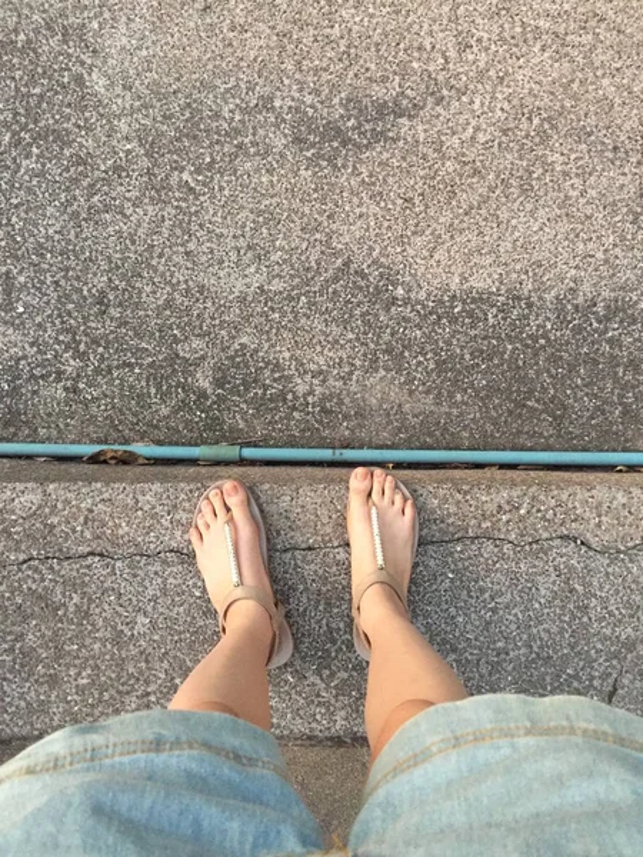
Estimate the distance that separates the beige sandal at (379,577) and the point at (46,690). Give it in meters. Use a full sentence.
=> Between the beige sandal at (379,577) and the point at (46,690), the distance is 0.46 meters.
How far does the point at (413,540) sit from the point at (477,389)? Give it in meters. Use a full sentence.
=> The distance separating the point at (477,389) and the point at (413,540) is roughly 0.23 meters.
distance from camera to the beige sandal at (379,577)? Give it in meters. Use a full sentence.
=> The depth of the beige sandal at (379,577) is 1.25 meters.
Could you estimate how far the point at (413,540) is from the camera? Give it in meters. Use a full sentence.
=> The point at (413,540) lies at roughly 1.30 meters from the camera.
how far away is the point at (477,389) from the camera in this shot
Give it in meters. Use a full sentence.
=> Relative to the camera, the point at (477,389) sits at a depth of 1.34 meters.
